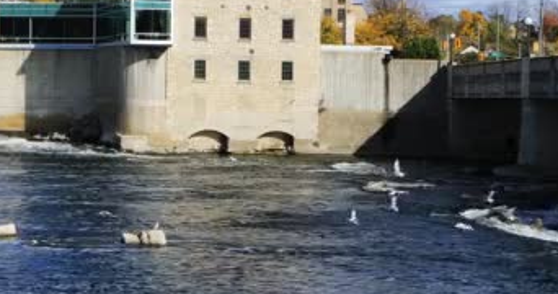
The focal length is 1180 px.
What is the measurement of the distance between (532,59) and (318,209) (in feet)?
84.2

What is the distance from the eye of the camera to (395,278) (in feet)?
131

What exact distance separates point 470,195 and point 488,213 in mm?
9494

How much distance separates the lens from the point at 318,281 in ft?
129

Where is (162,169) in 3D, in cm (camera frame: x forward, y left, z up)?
(7830, 775, -147)

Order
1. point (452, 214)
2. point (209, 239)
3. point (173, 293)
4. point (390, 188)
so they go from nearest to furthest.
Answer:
point (173, 293)
point (209, 239)
point (452, 214)
point (390, 188)

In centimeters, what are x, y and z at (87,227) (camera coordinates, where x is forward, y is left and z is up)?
(4946, 806, -341)

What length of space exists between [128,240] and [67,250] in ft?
9.63

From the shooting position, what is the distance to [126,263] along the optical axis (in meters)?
41.5

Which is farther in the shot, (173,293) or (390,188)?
(390,188)

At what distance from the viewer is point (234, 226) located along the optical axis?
5198 centimetres

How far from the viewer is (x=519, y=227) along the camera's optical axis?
2041 inches

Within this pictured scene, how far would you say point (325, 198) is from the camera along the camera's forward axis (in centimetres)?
6317

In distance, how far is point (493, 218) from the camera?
2178 inches

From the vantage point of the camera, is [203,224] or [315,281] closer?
[315,281]

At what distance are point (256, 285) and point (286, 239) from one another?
33.1 ft

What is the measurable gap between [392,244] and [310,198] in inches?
627

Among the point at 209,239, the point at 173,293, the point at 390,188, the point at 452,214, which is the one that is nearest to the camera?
the point at 173,293

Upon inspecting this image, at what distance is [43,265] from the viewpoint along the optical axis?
40544 millimetres

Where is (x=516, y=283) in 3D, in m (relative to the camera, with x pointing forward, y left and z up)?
(39.40, -7.75, -4.45)

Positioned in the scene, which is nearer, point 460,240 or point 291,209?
point 460,240

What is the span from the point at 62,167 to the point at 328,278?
41080 millimetres

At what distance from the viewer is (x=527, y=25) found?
75.3 meters
